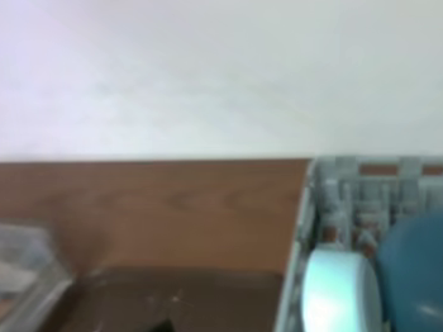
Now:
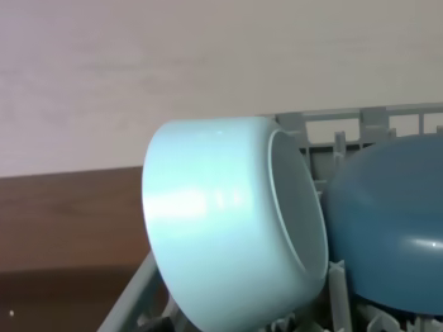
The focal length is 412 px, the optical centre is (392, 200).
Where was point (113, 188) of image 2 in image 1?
[206, 184]
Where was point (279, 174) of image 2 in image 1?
[364, 305]
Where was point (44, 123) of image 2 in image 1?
[151, 127]
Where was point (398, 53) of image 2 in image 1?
[434, 93]
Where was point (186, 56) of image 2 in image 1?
[263, 87]
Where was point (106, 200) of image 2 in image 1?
[205, 198]
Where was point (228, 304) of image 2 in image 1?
out of view
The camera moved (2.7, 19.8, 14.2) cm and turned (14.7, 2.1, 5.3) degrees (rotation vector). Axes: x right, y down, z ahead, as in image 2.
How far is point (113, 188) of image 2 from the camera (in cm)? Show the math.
In image 1: (206, 184)
Lens distortion: small
Corrected for the turn = (206, 184) rotated by (-14.7, -2.1, -5.3) degrees = (186, 311)
Shift in y = 311 − 188 = 123 px
Pixels from centre = 311 − 200 = 111 px
Depth = (focal length × move down − pixels from centre × move ahead) ÷ shift = (412 × 19.8 − 111 × 14.2) ÷ 123 = (8157.6 − 1576.2) ÷ 123 = 6581.4 ÷ 123 = 53.5 cm
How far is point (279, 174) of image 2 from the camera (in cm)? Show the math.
In image 1: (364, 305)
Lens distortion: small
Corrected for the turn = (364, 305) rotated by (-14.7, -2.1, -5.3) degrees = (361, 432)
Shift in y = 432 − 174 = 258 px
Pixels from centre = 432 − 200 = 232 px
Depth = (focal length × move down − pixels from centre × move ahead) ÷ shift = (412 × 19.8 − 232 × 14.2) ÷ 258 = (8157.6 − 3294.4) ÷ 258 = 4863.2 ÷ 258 = 18.8 cm
